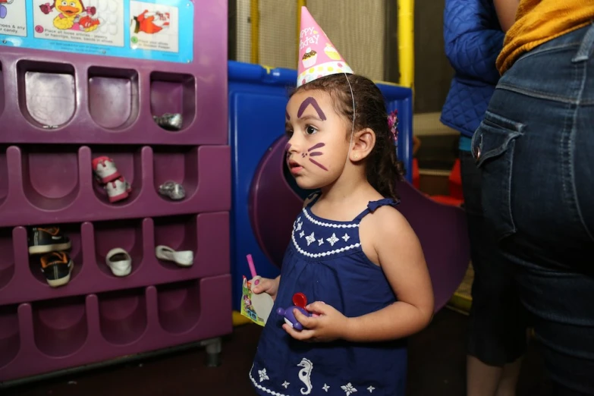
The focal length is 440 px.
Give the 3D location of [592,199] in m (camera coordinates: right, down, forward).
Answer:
(0.27, 0.00, 0.40)

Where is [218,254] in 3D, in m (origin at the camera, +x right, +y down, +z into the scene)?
(-0.23, 0.16, 1.27)

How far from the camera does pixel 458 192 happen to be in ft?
6.96

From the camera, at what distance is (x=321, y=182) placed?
776 millimetres

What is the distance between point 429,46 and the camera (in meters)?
2.66

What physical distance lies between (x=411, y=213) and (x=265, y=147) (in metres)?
0.50

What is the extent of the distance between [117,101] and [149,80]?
152mm

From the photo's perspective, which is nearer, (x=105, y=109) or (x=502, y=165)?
(x=502, y=165)

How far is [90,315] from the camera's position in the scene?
1.13 metres

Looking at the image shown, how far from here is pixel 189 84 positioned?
49.9 inches

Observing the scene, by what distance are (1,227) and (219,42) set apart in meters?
0.72

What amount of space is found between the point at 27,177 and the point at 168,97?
44 centimetres

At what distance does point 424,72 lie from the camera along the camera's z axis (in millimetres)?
2721

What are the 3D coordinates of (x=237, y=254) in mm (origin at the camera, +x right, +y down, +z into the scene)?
(-180, 172, 1337)

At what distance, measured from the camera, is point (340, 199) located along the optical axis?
0.81 meters

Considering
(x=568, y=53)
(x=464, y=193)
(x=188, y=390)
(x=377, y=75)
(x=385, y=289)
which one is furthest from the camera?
(x=377, y=75)

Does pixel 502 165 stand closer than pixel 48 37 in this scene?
Yes

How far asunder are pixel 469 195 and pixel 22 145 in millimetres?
1121

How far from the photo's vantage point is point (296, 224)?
0.87 meters

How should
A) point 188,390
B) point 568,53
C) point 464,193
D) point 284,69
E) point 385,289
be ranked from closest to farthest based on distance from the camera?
point 568,53
point 385,289
point 464,193
point 188,390
point 284,69

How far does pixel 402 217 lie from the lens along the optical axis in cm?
75

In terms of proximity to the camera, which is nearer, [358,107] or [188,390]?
[358,107]

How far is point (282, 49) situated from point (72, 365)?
1.48 metres
